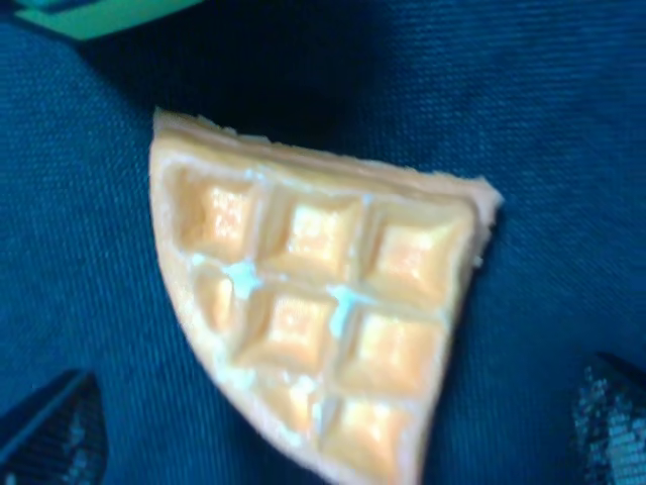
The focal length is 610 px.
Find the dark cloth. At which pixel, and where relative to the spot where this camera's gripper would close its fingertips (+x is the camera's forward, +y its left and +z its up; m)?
(565, 132), offset (0.041, -0.060, 0.059)

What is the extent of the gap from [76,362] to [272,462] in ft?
0.205

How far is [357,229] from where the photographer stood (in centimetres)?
14.0

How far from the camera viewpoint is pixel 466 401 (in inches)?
6.82

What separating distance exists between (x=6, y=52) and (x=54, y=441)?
0.356 ft

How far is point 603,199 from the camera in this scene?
165 millimetres

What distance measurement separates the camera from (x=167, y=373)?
17.5 centimetres

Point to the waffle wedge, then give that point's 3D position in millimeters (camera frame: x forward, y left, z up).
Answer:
(318, 334), at (143, 2, -21)

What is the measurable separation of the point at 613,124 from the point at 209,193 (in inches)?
4.14

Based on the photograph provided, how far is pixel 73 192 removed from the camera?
168 mm

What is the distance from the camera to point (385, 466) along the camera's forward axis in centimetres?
14.7

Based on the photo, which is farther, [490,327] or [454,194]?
[490,327]

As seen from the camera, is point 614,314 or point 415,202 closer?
point 415,202

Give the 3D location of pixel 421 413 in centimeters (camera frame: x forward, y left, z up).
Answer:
(14.5, -2.3, -4.0)

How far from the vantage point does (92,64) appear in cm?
16.2

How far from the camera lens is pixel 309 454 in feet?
0.481

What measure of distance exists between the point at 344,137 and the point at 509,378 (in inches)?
3.17

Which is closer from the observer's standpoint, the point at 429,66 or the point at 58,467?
the point at 58,467

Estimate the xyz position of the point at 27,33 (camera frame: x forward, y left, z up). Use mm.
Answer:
(162, 77, 55)
